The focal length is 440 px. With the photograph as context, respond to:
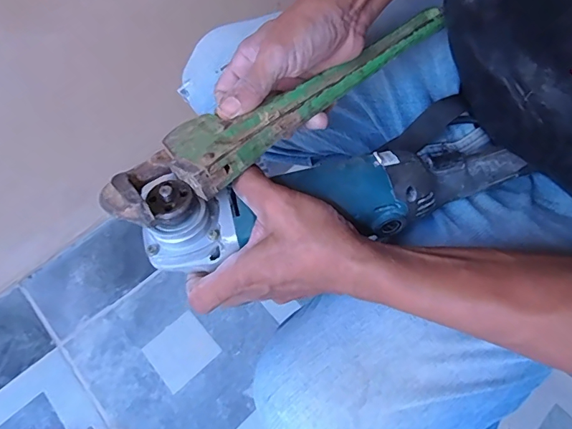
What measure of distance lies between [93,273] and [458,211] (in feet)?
1.978

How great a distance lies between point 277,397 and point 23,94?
1.688 feet

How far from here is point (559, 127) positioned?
0.867ft

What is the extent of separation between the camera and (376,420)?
281 millimetres

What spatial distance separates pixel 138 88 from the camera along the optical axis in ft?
2.286

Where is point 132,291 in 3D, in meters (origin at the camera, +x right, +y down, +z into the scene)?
(-0.236, 0.118, 0.728)

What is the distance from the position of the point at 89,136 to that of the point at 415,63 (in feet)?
1.646

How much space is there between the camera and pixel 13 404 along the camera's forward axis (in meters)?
0.666

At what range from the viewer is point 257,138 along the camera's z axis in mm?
308

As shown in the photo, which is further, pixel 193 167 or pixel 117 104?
pixel 117 104

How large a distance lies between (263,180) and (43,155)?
0.484 m

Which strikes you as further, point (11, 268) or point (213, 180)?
point (11, 268)

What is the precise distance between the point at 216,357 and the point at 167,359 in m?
0.072

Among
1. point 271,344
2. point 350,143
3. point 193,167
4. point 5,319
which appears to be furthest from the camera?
point 5,319

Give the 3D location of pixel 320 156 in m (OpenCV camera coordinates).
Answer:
(0.041, -0.067, 0.494)

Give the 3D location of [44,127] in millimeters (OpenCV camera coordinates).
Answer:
(-328, -122, 634)

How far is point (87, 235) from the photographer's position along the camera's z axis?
77.7cm

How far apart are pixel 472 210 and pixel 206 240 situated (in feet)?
0.716

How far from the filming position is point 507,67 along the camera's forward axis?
10.73 inches

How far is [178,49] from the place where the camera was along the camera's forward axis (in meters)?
0.696

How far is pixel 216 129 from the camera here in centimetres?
32.0

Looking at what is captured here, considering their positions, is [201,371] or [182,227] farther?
[201,371]

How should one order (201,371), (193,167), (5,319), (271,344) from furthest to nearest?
(5,319) → (201,371) → (271,344) → (193,167)
